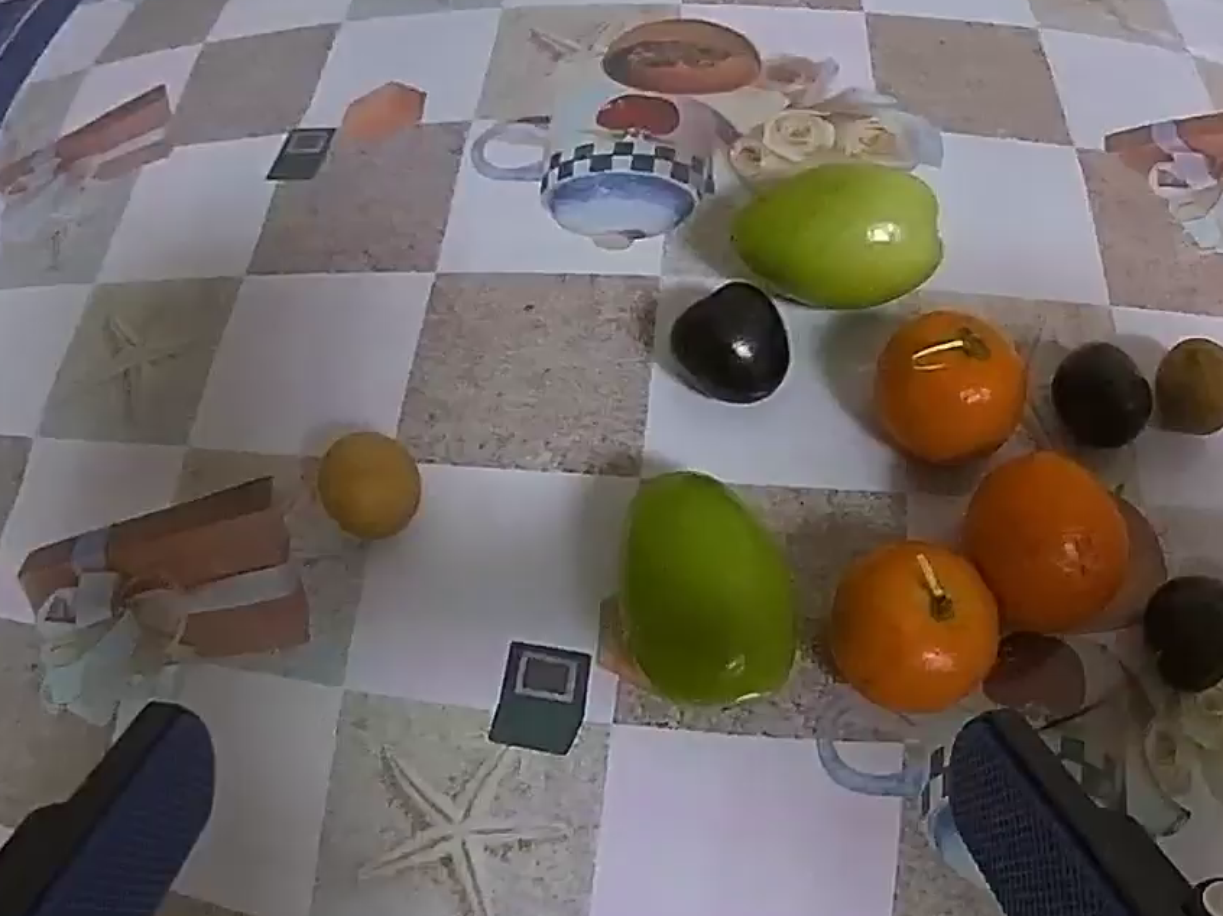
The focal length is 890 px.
Suppose the image were accidentally flipped horizontally. Would the small tan round fruit @ (369,484) then show up to the right or left of the orange fruit @ (1044,530)?

Right

Working up from the photo's lower edge, would the green apple @ (834,230) be met sooner than the orange fruit @ (1044,530)?

No

A person facing the same way as the camera: which side of the green apple @ (834,230) is the orange fruit @ (1044,530) on for them, left or right?

Right

To centre the small tan round fruit @ (369,484), which direction would be productive to pan, left or right?

Left

